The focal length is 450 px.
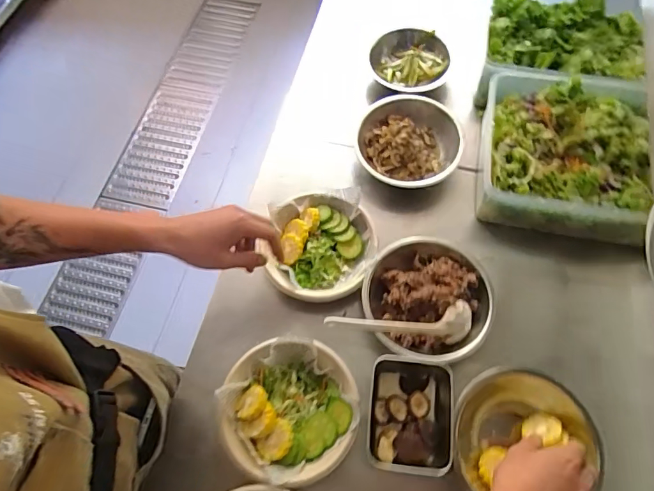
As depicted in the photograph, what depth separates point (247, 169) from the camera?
1663 mm

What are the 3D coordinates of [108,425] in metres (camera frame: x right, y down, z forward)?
(-0.223, 0.184, 0.457)

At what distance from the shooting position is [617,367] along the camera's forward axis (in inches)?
25.11

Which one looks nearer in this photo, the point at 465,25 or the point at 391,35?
the point at 391,35

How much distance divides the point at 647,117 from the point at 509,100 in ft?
0.67

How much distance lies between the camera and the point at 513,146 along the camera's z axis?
69.4cm

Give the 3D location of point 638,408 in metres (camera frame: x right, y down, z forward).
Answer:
(0.423, 0.221, 0.607)

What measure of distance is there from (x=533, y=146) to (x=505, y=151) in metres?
0.04

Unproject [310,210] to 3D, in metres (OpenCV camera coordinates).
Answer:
(-0.027, -0.057, 0.724)

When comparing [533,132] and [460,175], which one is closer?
[533,132]

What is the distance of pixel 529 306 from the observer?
0.71 meters

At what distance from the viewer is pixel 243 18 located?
1.82m

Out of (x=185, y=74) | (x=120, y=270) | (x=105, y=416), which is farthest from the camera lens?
(x=185, y=74)

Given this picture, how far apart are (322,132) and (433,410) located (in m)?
0.95

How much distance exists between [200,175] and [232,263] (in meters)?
1.19

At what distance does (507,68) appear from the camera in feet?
2.38

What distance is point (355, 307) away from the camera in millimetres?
715

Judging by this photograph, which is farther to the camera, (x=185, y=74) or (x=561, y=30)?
(x=185, y=74)

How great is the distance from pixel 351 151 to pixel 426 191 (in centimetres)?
60.3

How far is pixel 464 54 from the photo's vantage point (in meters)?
1.19

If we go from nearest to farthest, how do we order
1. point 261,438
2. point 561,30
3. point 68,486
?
1. point 68,486
2. point 261,438
3. point 561,30

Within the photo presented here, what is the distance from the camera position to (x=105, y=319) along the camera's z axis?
84.3 cm

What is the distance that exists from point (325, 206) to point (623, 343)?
487mm
